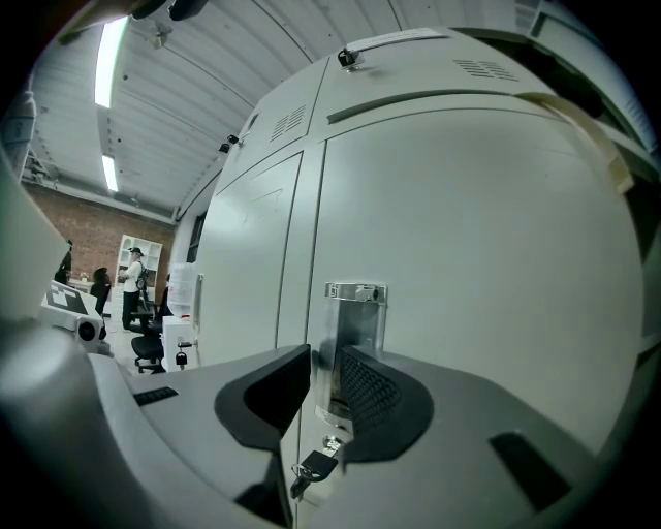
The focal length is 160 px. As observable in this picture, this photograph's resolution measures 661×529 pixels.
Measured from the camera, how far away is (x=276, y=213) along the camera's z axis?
0.495ft

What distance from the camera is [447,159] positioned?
74mm

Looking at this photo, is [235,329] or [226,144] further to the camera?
[226,144]

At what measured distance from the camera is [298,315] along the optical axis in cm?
11.4

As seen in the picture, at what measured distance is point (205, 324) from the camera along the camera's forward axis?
21.2cm

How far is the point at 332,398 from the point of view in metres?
0.100

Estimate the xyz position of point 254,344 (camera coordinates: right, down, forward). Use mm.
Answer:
(-71, 74, 137)

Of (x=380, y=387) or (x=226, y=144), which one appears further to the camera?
(x=226, y=144)

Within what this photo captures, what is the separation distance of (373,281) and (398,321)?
0.026 metres

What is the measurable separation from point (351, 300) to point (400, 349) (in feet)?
0.144

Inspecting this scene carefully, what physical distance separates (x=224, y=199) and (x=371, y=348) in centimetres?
32.6

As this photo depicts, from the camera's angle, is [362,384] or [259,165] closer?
[362,384]

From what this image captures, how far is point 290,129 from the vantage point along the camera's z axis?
0.181 m

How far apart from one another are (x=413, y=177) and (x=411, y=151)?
25mm

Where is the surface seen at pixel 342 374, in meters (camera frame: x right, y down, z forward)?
(0.011, 0.075, 0.099)

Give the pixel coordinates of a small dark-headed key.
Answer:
[313, 470]

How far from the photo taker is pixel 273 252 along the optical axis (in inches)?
5.58

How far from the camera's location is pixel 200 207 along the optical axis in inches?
99.14
